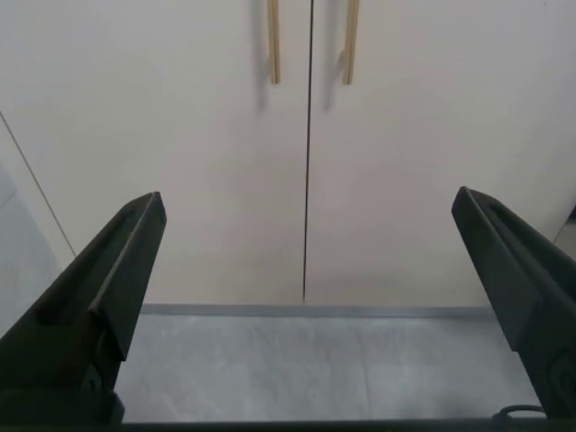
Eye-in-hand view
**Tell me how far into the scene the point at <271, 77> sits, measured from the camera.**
0.445 meters

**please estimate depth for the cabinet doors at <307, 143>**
0.525 meters

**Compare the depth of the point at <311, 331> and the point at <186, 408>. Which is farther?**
The point at <311, 331>

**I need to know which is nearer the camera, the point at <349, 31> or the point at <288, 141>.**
The point at <349, 31>

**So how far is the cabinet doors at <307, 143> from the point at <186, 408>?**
0.569 meters

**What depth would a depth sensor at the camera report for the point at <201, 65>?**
0.454 meters

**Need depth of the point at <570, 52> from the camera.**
0.443 meters

